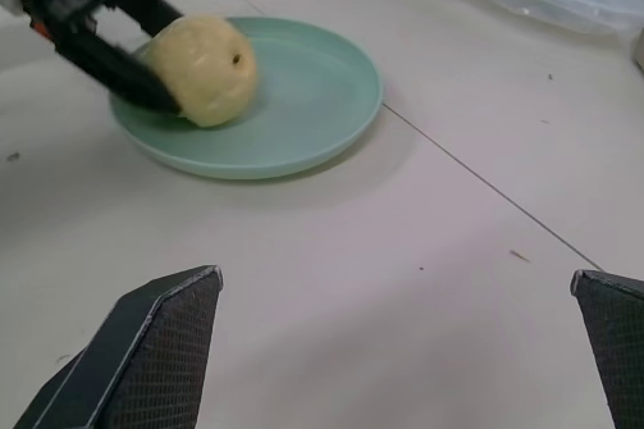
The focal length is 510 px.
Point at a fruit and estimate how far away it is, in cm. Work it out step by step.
Position in the image: (200, 56)
Edge pixels: (172, 93), (247, 40)
Size in the image = √((247 - 172)² + (93 - 40)²) = 92 px
True size ≈ 6.1 cm
Depth = focal length × true size / size in the image = 510 × 6.1 / 92 = 33.8 cm
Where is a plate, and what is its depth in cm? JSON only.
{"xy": [320, 92], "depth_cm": 39.2}
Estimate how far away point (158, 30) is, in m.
0.35
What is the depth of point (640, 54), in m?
0.43
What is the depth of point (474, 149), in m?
0.37
